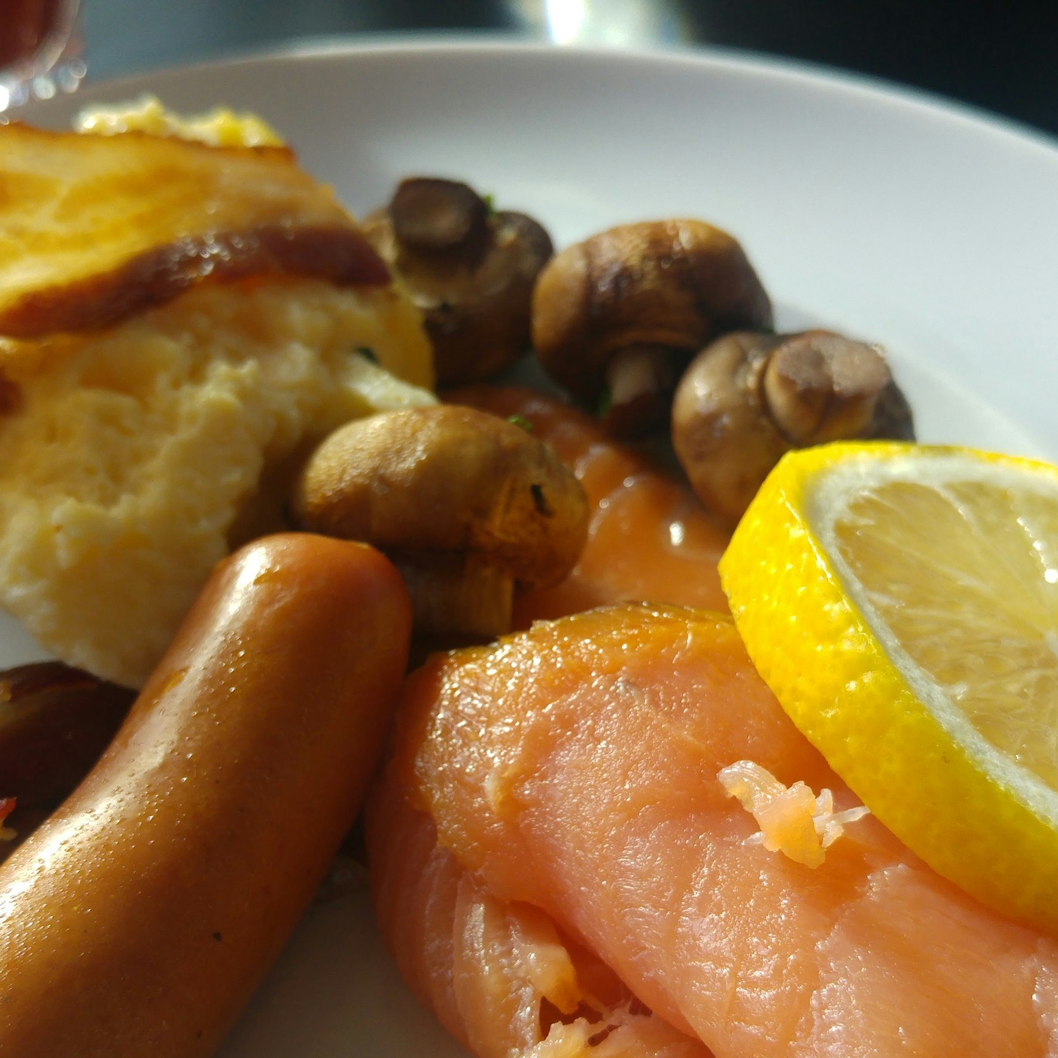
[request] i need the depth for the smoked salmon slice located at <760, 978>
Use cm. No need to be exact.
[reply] I'd estimate 13 cm.
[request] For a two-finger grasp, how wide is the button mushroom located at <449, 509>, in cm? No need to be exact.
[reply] That'd be about 3 cm.
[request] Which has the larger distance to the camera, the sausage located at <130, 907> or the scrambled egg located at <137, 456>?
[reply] The scrambled egg is farther.
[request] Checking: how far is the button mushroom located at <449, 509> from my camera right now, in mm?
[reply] Close to 154 mm.
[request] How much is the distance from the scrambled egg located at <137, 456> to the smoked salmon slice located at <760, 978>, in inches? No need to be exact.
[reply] About 3 in.
